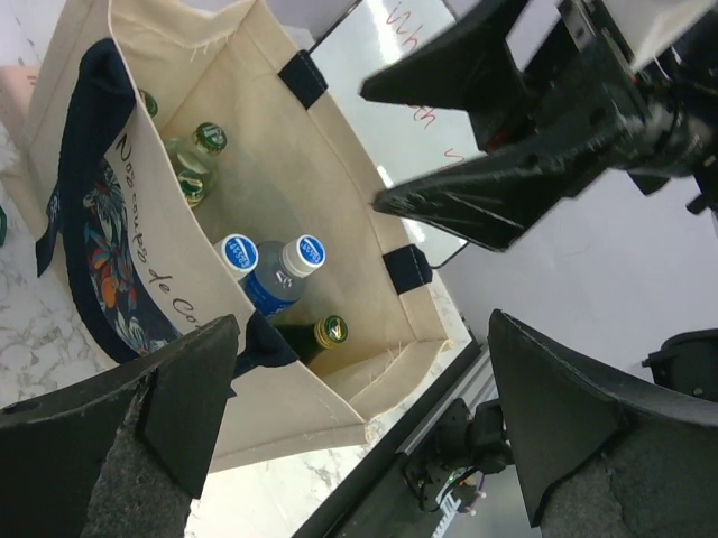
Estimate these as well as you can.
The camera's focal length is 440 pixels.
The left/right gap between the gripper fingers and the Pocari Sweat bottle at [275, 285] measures 74 millimetres to the left.
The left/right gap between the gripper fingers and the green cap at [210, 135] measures 133 millimetres to the left.
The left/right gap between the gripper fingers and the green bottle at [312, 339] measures 44 millimetres to the left.
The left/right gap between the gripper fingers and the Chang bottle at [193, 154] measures 151 millimetres to the left.
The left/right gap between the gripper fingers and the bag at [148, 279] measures 146 millimetres to the left.
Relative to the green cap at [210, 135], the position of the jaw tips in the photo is lower.
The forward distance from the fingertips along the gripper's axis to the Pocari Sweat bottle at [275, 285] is 147 millimetres.
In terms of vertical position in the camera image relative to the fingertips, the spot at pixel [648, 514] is further down.
